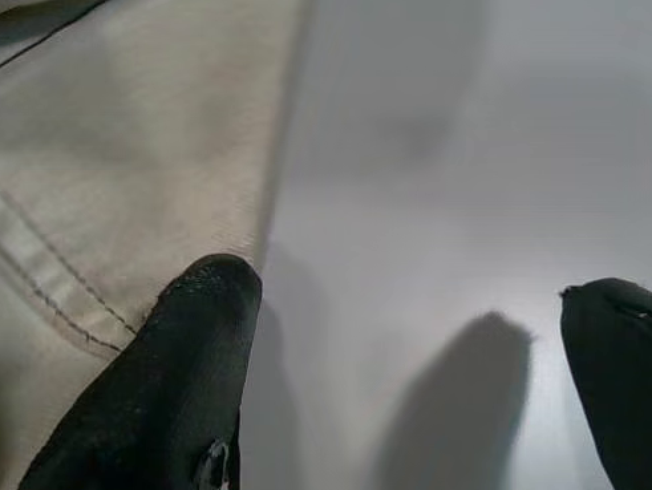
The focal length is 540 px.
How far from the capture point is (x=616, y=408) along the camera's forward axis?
3.09 inches

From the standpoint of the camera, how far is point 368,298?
0.114m

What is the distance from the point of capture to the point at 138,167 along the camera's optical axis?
0.358 feet

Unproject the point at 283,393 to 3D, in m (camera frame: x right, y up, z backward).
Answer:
(-0.008, -0.030, -0.106)

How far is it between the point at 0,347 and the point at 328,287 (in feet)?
0.205

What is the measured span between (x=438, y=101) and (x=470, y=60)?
1.6cm

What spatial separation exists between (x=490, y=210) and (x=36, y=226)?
0.093m

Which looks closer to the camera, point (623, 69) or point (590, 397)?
point (590, 397)

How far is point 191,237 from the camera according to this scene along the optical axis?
0.108 metres

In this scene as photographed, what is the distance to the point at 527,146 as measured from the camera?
0.125 m

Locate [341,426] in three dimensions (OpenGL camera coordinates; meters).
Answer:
(0.003, -0.037, -0.106)

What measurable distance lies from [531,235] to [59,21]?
112mm

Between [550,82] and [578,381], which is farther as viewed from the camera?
[550,82]

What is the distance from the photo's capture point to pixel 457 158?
0.399 feet

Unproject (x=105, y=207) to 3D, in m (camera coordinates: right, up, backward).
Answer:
(-0.043, 0.007, -0.107)

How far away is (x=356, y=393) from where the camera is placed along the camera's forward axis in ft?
0.356

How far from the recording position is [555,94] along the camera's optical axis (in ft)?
0.430

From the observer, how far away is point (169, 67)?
114mm

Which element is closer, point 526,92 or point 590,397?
point 590,397

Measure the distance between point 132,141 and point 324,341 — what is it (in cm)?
5.6
